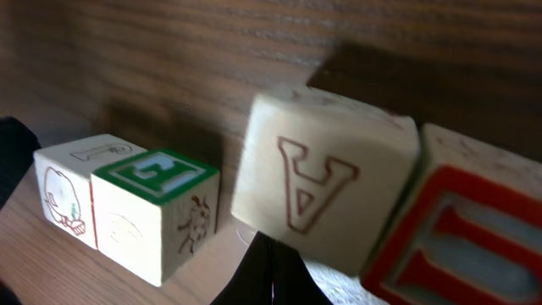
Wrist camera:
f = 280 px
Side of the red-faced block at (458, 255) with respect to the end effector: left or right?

The answer is right.

